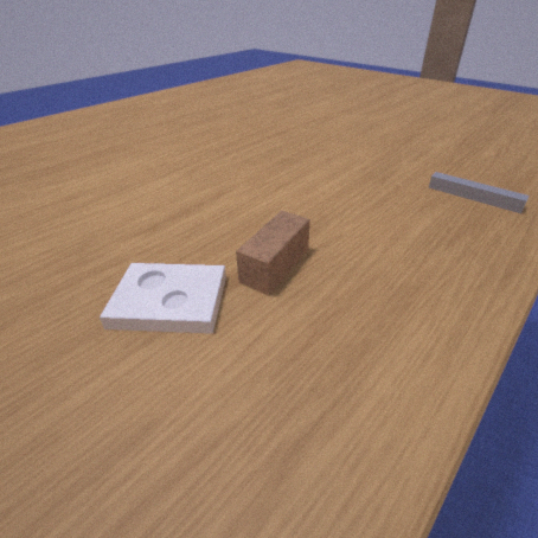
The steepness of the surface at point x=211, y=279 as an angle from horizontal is 0 deg.
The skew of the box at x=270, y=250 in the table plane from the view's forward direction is 33 deg.
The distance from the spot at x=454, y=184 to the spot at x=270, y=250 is 22.1 cm.
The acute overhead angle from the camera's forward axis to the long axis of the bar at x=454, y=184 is 51 deg.
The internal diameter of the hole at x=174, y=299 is 1.6 cm.
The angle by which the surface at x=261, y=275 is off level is 90 deg.
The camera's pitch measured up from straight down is 49 deg.
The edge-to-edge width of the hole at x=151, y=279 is 1.9 cm.
